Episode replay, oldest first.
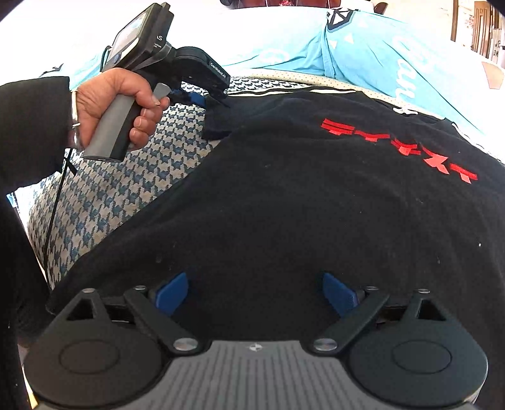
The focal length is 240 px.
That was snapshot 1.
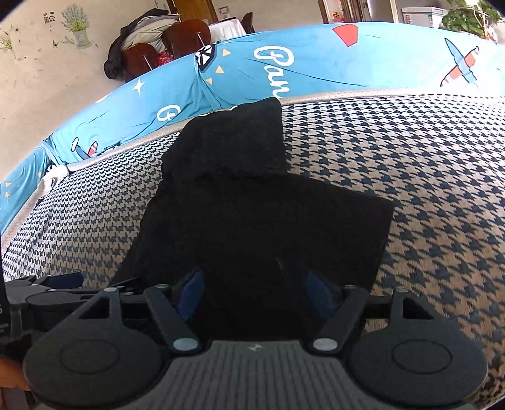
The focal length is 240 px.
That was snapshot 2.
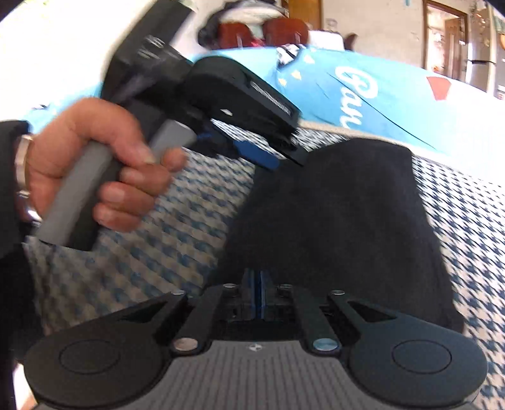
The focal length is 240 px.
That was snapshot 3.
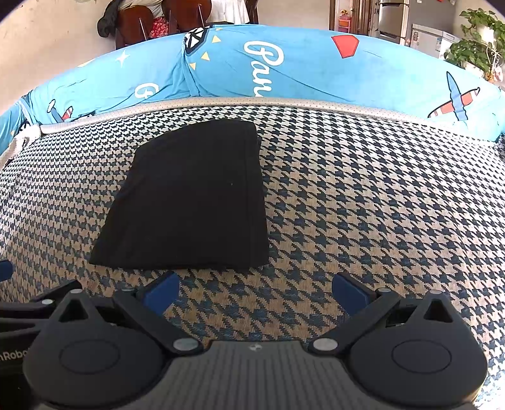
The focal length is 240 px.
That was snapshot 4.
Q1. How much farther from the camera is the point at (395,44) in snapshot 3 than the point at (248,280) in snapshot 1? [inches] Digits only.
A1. 96.8

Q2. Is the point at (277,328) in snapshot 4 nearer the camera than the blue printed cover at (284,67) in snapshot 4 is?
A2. Yes.

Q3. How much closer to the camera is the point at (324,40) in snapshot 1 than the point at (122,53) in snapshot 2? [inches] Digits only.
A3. 36.5

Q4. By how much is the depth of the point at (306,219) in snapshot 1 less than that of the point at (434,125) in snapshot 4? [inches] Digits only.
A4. 8.8

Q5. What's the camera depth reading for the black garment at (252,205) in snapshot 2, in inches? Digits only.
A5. 10.1

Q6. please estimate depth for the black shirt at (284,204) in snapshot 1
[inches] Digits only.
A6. 7.6

